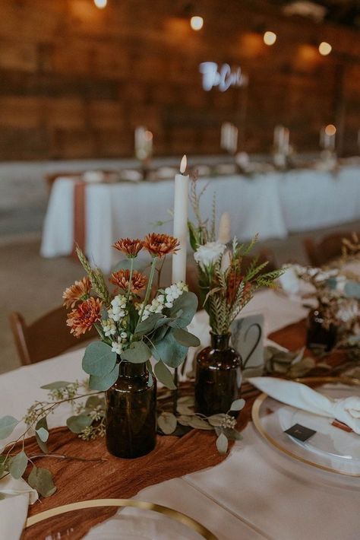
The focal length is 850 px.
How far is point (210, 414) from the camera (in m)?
1.52
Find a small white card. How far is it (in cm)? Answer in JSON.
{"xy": [249, 343], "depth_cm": 169.2}
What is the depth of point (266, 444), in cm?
146.4
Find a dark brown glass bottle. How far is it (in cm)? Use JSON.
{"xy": [131, 412], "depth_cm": 139.3}
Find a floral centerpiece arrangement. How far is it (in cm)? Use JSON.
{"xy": [222, 303], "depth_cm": 147.3}
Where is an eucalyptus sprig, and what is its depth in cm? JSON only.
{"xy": [203, 421], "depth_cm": 150.5}
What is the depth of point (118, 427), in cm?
140.2
